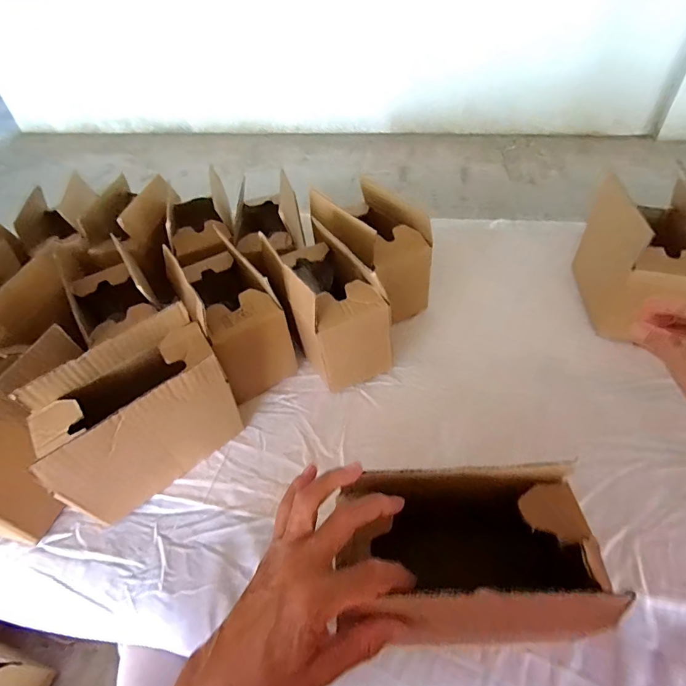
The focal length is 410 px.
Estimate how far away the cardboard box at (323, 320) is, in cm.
56.9
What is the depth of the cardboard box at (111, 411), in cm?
44.7
